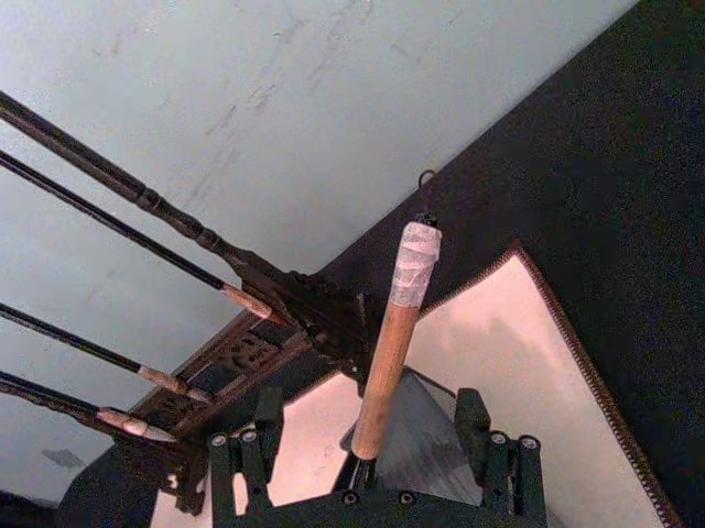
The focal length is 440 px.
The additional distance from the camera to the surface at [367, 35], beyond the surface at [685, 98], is 8.8 cm.
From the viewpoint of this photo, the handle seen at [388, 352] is 18.2 cm away.
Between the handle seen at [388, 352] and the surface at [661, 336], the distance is 13.4 cm.
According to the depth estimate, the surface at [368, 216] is 46.0 cm from the camera.
